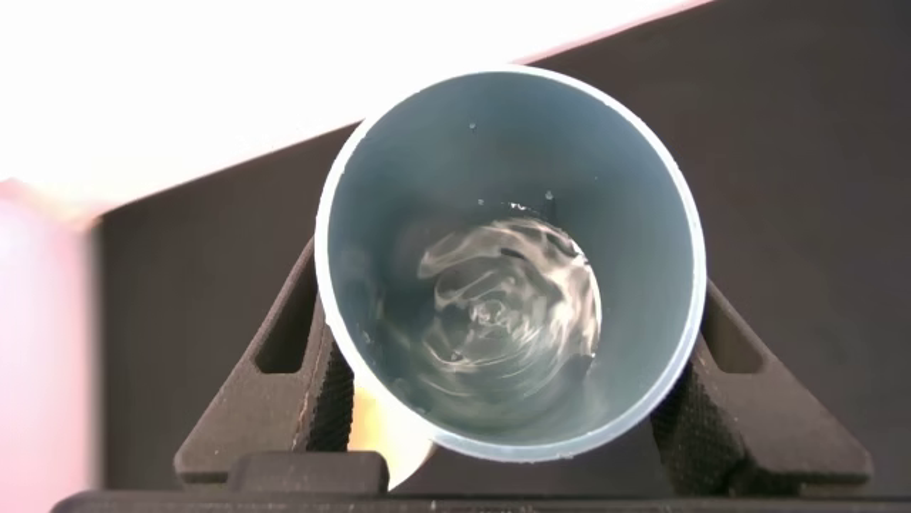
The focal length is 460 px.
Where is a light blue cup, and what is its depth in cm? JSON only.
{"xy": [507, 137], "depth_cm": 10.7}
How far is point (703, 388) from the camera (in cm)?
7.8
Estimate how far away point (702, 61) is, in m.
0.424
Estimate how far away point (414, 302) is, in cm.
13.1
